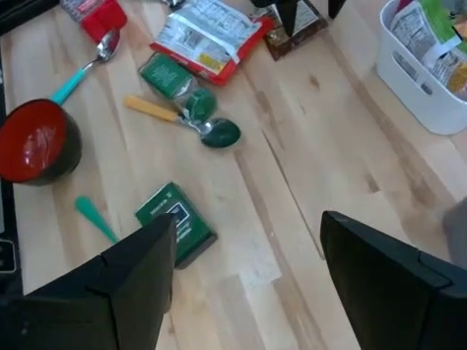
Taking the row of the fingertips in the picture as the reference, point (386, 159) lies above it.
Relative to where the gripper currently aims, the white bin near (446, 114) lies 199 mm to the right and 3 mm up.
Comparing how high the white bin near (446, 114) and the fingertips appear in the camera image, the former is higher.
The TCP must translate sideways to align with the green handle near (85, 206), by 194 mm to the left.
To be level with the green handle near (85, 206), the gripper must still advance 284 mm.
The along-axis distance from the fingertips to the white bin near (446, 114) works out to 205 mm.
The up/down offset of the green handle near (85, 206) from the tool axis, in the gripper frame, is 131 mm down.
